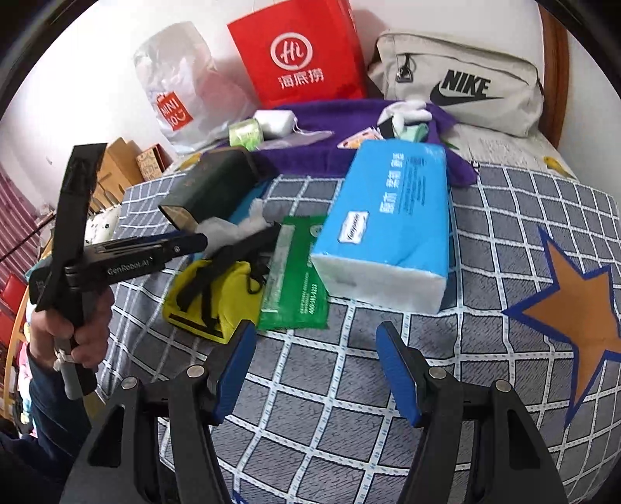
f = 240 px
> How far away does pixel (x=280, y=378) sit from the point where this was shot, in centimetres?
Estimated at 16.3 centimetres.
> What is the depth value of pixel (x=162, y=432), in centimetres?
It's roughly 14.4 centimetres from the lens.
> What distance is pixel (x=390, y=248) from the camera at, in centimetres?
Close to 13.7 centimetres.
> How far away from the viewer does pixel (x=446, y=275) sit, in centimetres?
The depth is 12.3 centimetres.
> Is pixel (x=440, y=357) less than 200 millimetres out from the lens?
yes
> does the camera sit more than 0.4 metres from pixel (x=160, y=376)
no
